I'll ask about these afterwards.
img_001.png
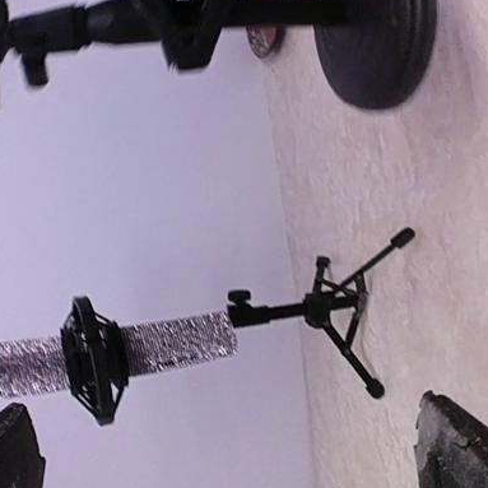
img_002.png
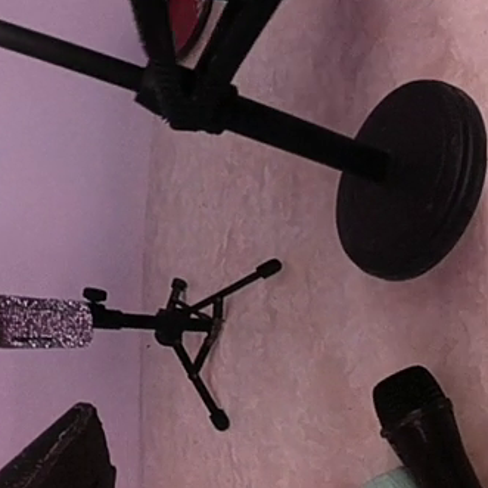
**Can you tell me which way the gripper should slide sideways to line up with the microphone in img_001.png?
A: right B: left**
B

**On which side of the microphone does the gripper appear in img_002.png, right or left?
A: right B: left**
B

